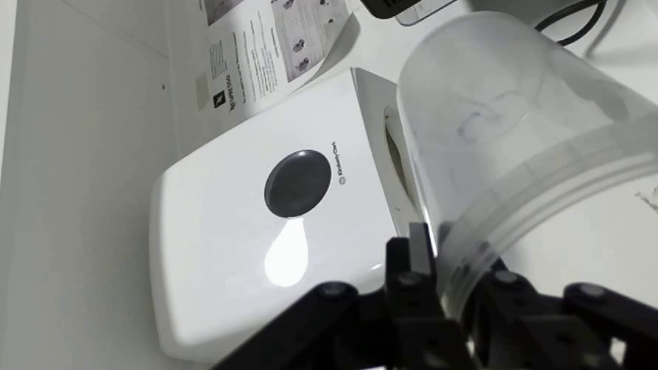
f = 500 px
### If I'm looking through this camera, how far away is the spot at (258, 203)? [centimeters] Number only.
54.7

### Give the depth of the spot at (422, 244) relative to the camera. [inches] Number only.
5.8

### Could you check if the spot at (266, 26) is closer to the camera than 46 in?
yes

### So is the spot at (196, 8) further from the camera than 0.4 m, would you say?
yes

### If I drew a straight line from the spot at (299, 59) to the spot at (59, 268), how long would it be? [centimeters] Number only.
43.1

